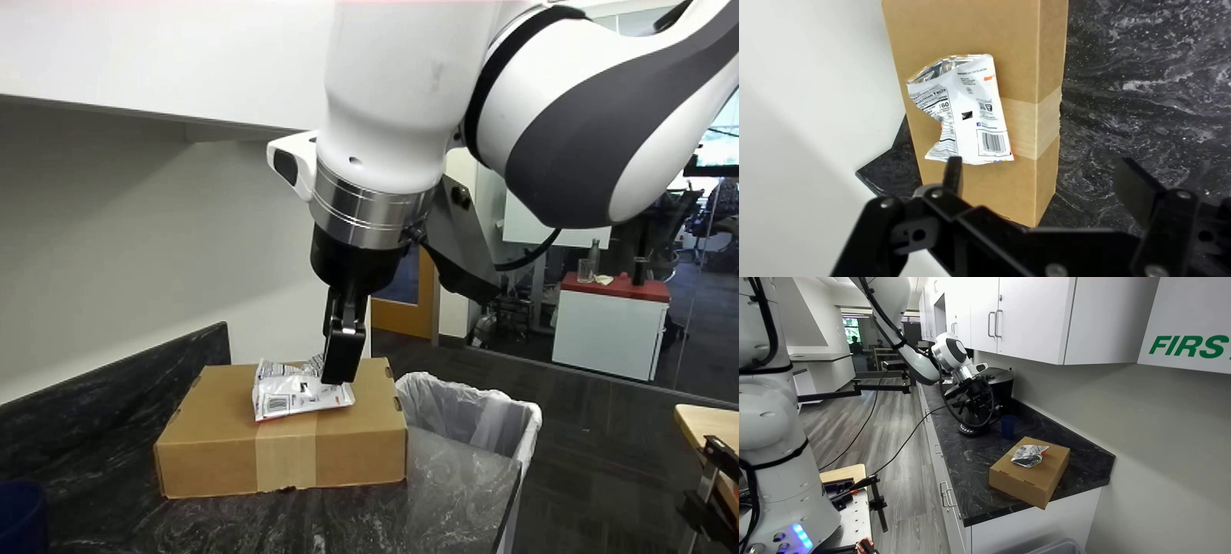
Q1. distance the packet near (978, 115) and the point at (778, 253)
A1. Approximately 430 mm.

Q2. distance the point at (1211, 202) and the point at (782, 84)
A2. Approximately 805 mm.

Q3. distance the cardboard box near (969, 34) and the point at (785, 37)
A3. Approximately 633 mm.

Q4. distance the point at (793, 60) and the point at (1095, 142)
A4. Approximately 701 mm.

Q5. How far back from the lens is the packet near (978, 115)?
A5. Approximately 340 mm.

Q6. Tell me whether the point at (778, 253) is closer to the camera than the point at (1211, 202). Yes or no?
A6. No.

